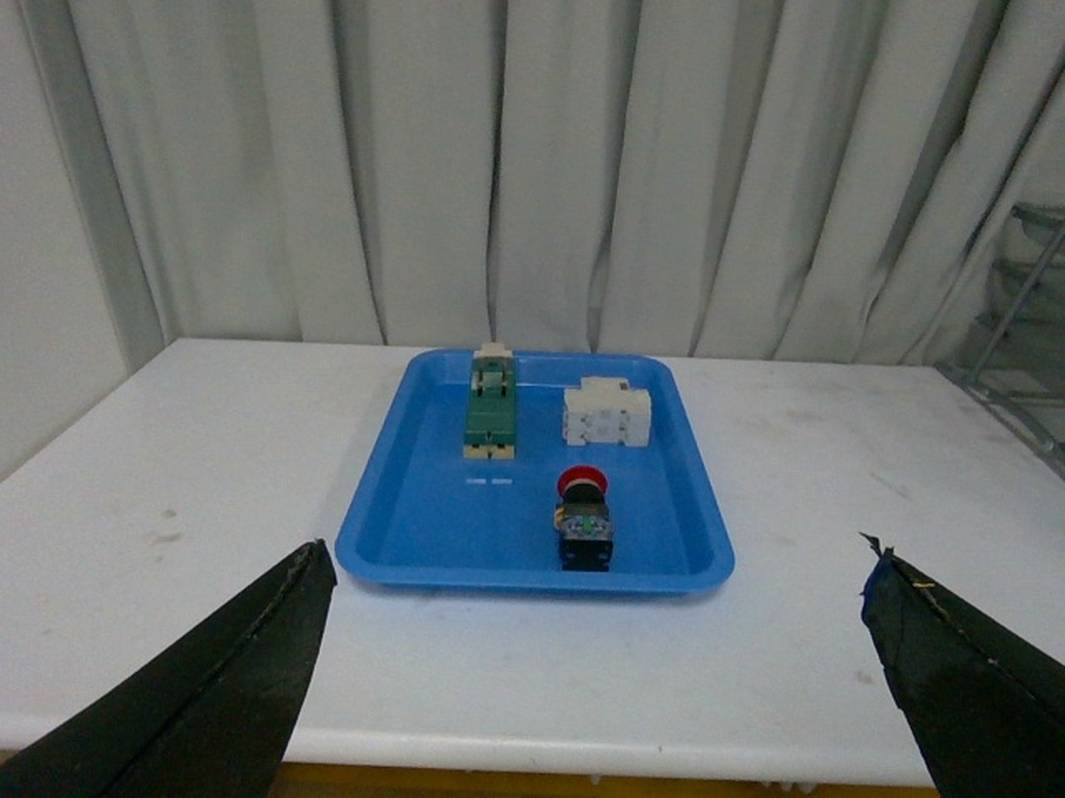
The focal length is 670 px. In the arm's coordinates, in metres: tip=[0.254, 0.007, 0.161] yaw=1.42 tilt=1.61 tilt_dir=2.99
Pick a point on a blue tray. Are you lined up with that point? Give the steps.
Blue tray: pixel (438, 519)
Spot straight below the gripper: below the image
Offset right in the image ~ -0.070 m
Offset up in the image ~ 0.326 m
Image right, in the arm's axes = (cos(yaw), sin(yaw)) = (cos(1.42), sin(1.42)) = (0.150, 0.989)
Image up, in the arm's axes = (-sin(yaw), cos(yaw)) = (-0.989, 0.150)
Move = offset right * image right + offset up * image up = -0.070 * (0.150, 0.989) + 0.326 * (-0.989, 0.150) = (-0.333, -0.020) m
Goal = tip + move = (0.254, 0.007) + (-0.333, -0.020) = (-0.079, -0.013) m
Length of the move = sqrt((-0.333)**2 + (-0.020)**2) = 0.334 m
Lined up (within 0.02 m)? 0.334 >= 0.02, so no
